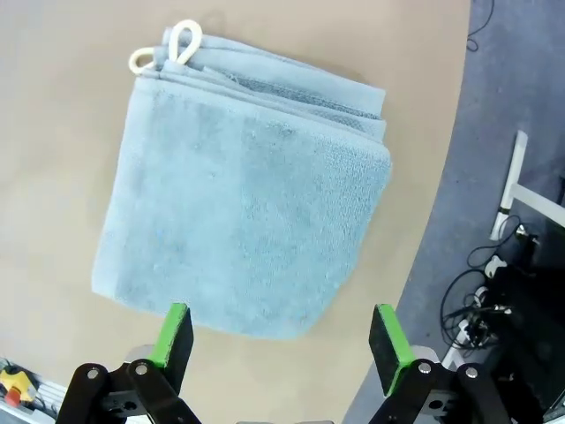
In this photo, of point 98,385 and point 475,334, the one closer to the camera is point 98,385.
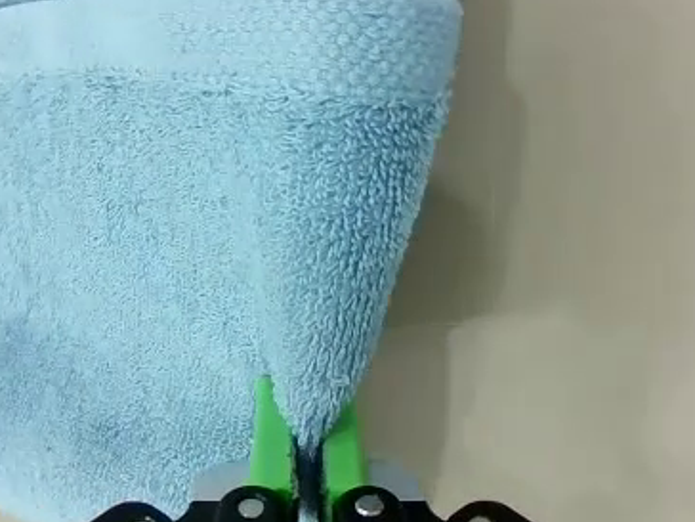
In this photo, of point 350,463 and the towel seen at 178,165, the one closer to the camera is point 350,463.
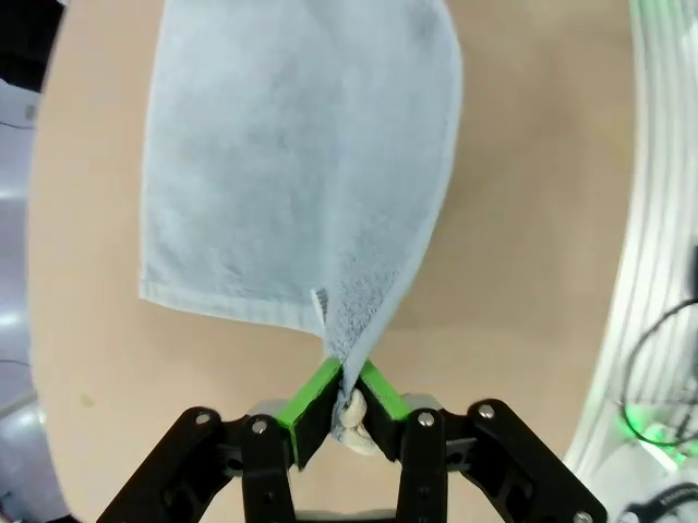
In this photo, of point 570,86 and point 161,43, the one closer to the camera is point 570,86.
